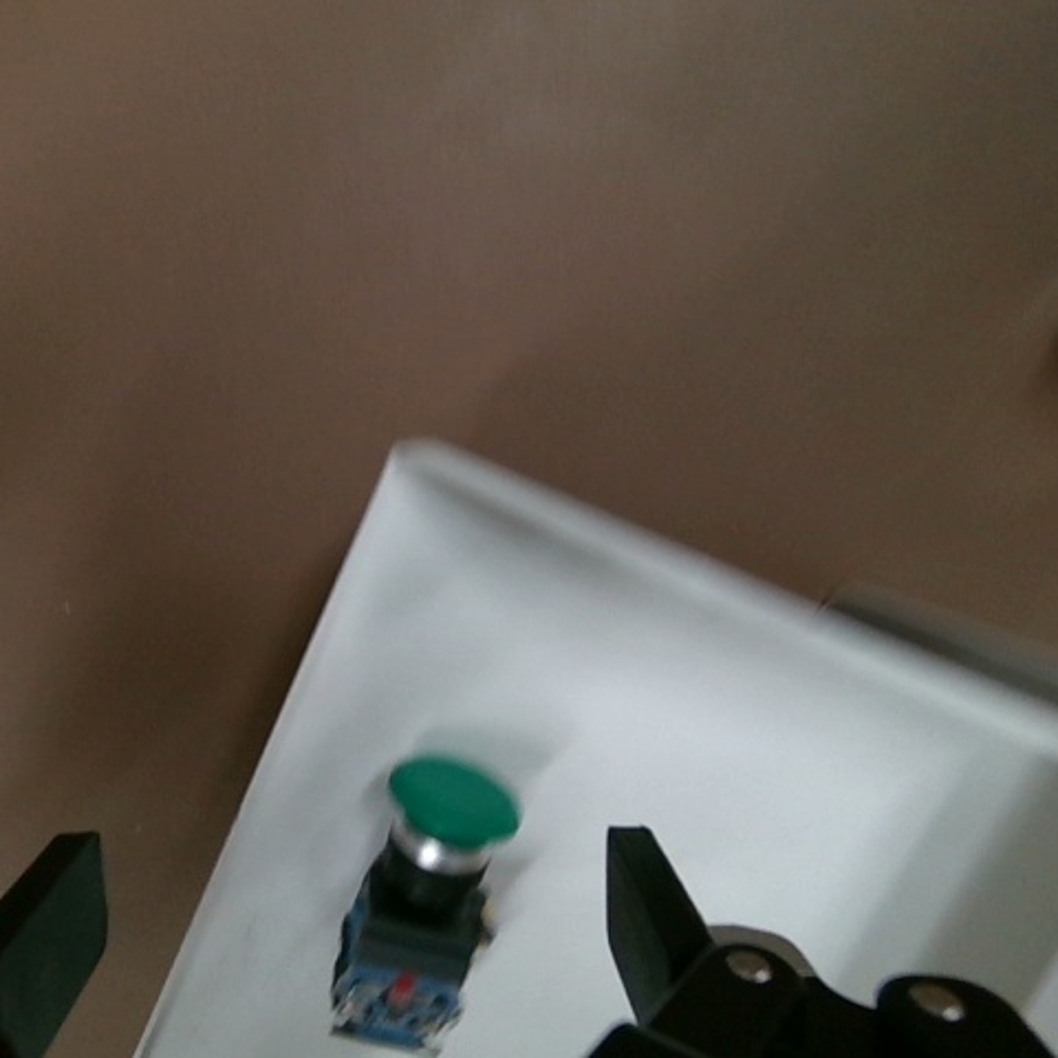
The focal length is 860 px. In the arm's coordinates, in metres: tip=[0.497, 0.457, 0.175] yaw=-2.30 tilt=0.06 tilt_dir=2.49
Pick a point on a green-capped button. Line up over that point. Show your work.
Green-capped button: pixel (433, 893)
Spot straight below the gripper: (371, 666)
Error right in the picture ≈ 0.017 m
Error up in the picture ≈ -0.053 m
Picture right, in the arm's axes = (cos(yaw), sin(yaw)) = (cos(-2.30), sin(-2.30)) = (-0.666, -0.746)
Picture up, in the arm's axes = (-sin(yaw), cos(yaw)) = (0.746, -0.666)
Move = error right · picture right + error up · picture up = 0.017 · (-0.666, -0.746) + (-0.053) · (0.746, -0.666) = (-0.051, 0.023) m
New position = tip + move = (0.497, 0.457) + (-0.051, 0.023) = (0.446, 0.480) m
Distance to move = √((-0.051)² + 0.023²) = 0.056 m
Already lined up (within 0.02 m)? 0.056 ≥ 0.02, so no
